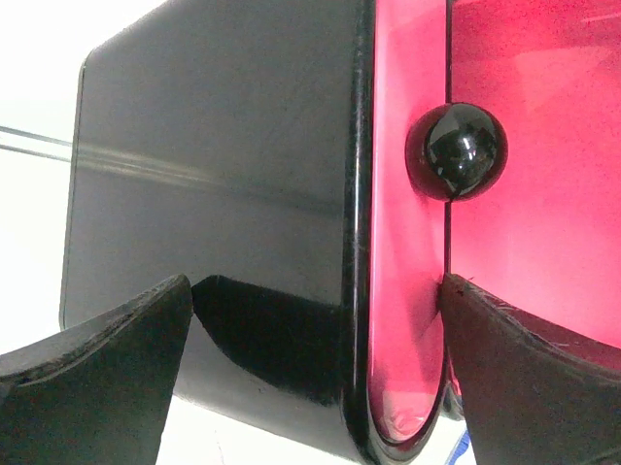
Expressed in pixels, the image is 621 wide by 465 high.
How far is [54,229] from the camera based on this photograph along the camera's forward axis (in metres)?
0.483

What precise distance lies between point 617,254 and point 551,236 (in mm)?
25

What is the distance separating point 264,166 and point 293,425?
79 millimetres

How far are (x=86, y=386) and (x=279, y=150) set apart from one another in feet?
0.270

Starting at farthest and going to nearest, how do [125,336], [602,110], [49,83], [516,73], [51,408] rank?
1. [49,83]
2. [516,73]
3. [602,110]
4. [125,336]
5. [51,408]

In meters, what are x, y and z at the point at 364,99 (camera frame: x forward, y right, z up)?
(0.116, 0.015, 0.037)

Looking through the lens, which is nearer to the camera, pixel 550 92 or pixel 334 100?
pixel 334 100

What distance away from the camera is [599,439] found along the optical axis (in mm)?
64

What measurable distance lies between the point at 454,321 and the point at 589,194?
0.299ft

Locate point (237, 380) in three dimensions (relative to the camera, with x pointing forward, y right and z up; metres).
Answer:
(0.135, -0.023, -0.048)

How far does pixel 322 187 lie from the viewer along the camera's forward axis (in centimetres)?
12.1

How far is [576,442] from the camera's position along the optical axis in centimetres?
6.9

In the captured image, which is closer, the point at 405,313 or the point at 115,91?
the point at 405,313

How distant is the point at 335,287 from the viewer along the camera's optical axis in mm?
115

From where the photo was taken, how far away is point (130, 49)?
0.622ft

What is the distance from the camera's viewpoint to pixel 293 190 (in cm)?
12.7

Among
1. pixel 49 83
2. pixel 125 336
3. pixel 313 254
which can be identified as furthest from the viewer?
pixel 49 83

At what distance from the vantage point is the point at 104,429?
88mm

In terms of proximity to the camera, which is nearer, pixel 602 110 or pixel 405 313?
pixel 405 313

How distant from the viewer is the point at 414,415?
13.2cm

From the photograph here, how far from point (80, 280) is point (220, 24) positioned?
13.2 centimetres

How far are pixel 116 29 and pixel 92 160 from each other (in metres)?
0.299

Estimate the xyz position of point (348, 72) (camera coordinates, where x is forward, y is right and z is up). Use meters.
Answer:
(0.119, 0.011, 0.046)
